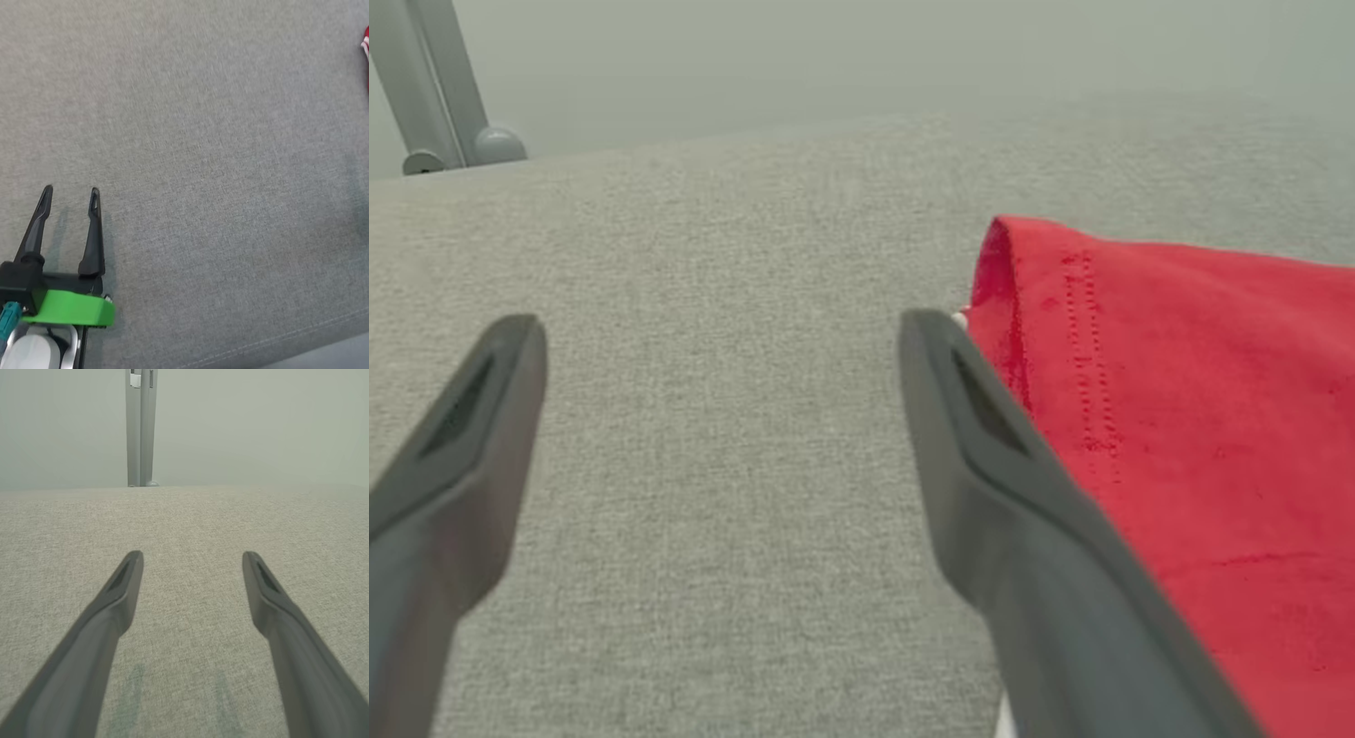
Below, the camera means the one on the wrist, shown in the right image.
> Would you say the point at (1236,735) lies more than 5cm from where the camera is?
Yes
> Camera distance of the point at (1122,55)?
About 72.3cm
> What distance is the point at (679,604) from the camera at?
About 21.1cm
